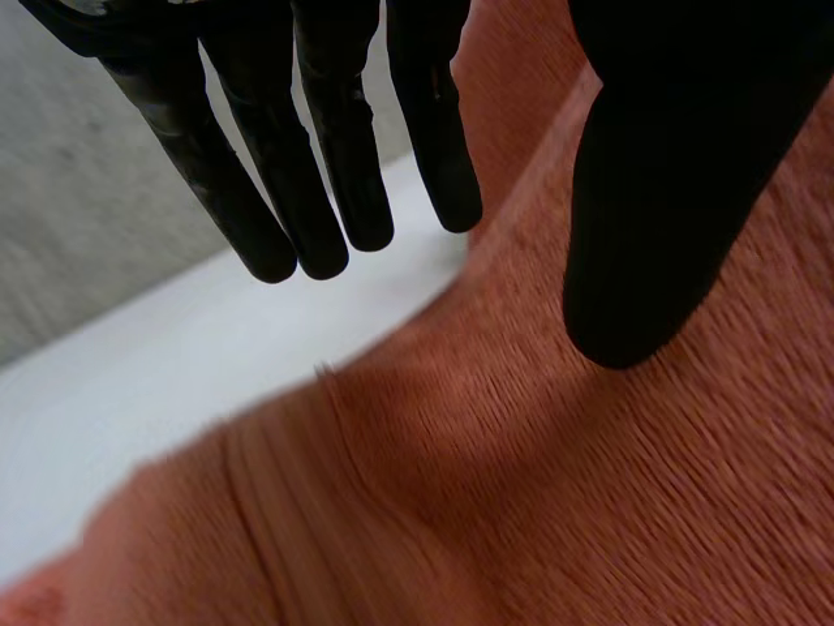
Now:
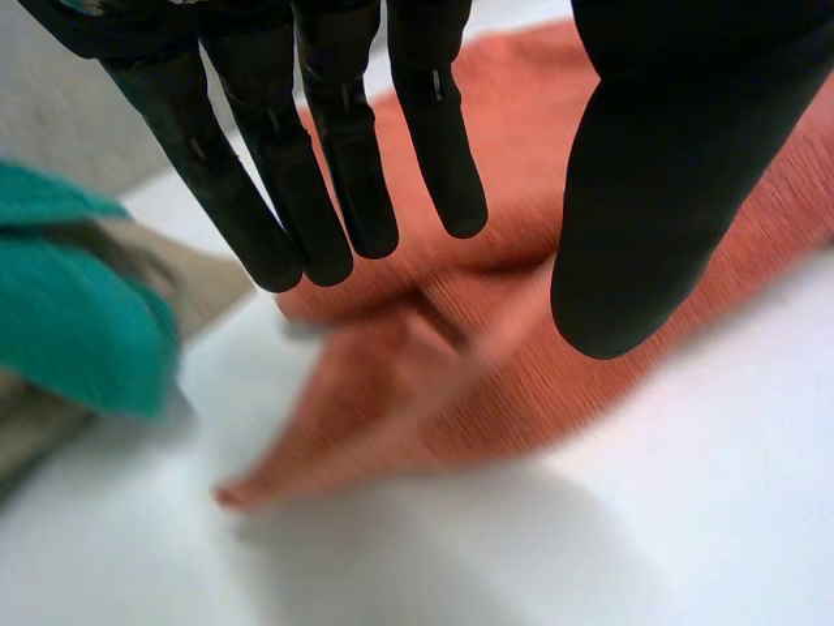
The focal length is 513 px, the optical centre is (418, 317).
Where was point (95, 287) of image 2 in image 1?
out of view
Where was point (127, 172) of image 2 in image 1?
out of view
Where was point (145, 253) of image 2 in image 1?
out of view
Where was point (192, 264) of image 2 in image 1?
out of view
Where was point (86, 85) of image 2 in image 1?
out of view
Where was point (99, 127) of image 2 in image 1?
out of view
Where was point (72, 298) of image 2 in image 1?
out of view
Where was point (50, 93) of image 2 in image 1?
out of view
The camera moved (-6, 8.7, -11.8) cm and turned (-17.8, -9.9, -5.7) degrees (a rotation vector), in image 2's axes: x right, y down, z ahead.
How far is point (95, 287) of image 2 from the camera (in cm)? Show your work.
Same point in image 1: out of view, so can't triangulate
Depth by eye ≈ 20.0 cm
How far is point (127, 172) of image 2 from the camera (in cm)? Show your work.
Same point in image 1: out of view, so can't triangulate
Depth by eye ≈ 56.4 cm
